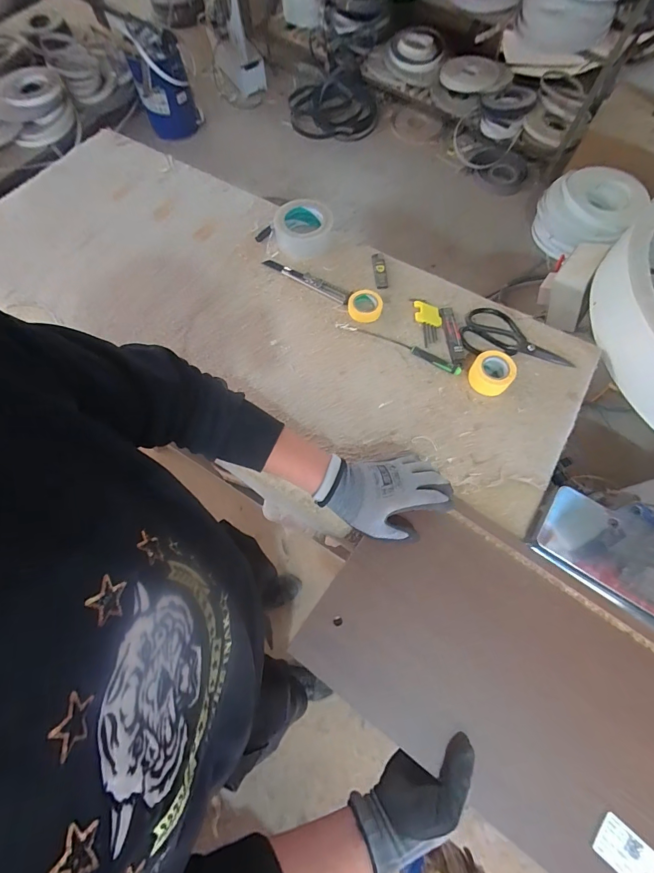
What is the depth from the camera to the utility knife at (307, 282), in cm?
73.0
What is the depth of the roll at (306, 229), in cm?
75.8
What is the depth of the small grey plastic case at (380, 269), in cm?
73.5
